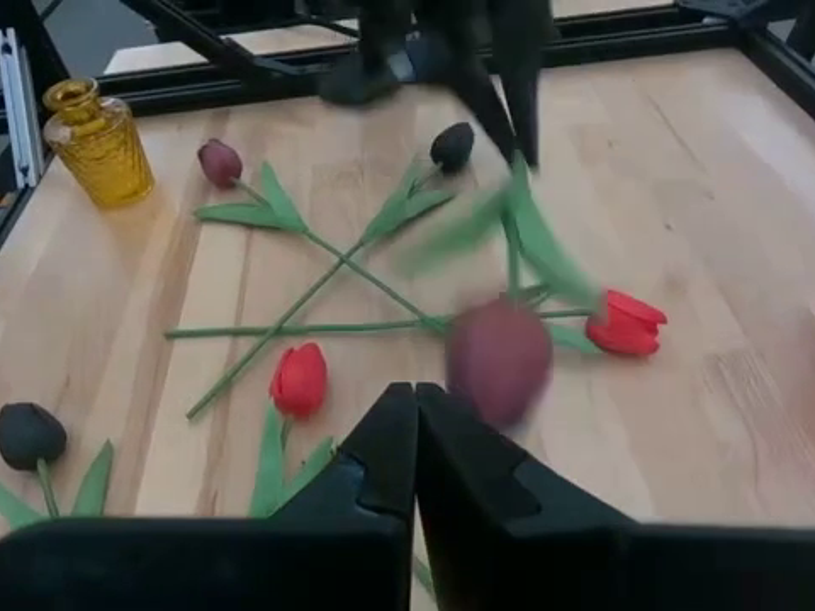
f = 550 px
1. Say right or left: where are the gripper jaws relative to the stem at pixel (41, 464) in the photo?
right
2. To place the maroon tulip at pixel (221, 163) at the stem at pixel (41, 464), which direction across the image would it travel, left or right?
left
3. The spot occupied by the leaf at pixel (89, 501) is where the stem at pixel (41, 464) needs to end up; what move in the camera's left/right, up/down and forward/back directions gets it there? Report lengths in millimeters.
34 right / 18 down / 12 back
4. hey, quick one: if someone slid the maroon tulip at pixel (221, 163) over to the leaf at pixel (89, 501), would it be getting closer to the camera or farther from it?
closer
